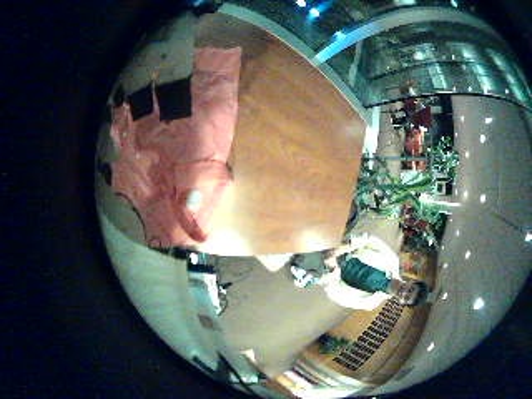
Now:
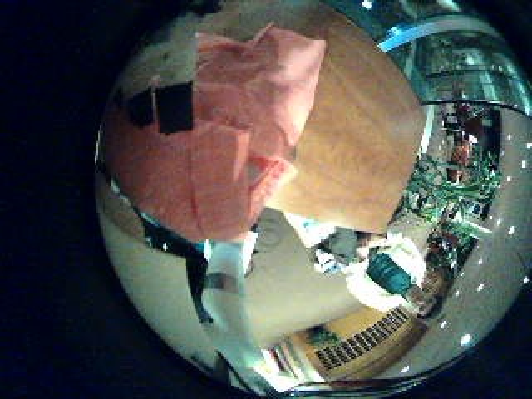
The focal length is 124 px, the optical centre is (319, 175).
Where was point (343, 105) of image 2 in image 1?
[263, 138]
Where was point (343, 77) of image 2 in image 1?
[260, 106]
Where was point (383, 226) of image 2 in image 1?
[337, 240]
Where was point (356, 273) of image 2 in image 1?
[331, 283]
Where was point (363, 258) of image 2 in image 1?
[332, 268]
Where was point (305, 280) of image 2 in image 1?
[289, 297]
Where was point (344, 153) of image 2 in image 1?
[274, 187]
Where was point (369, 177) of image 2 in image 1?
[308, 201]
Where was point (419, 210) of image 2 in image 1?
[378, 208]
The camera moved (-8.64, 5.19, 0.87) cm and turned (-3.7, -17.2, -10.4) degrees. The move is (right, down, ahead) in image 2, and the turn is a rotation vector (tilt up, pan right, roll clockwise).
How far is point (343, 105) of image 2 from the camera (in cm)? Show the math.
Same point in image 1: (263, 138)
Lens distortion: too large to triangulate
Depth by eye ≈ 27.8 cm
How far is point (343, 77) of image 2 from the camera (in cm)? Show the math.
Same point in image 1: (260, 106)
Lens distortion: too large to triangulate
Depth by eye ≈ 26.0 cm
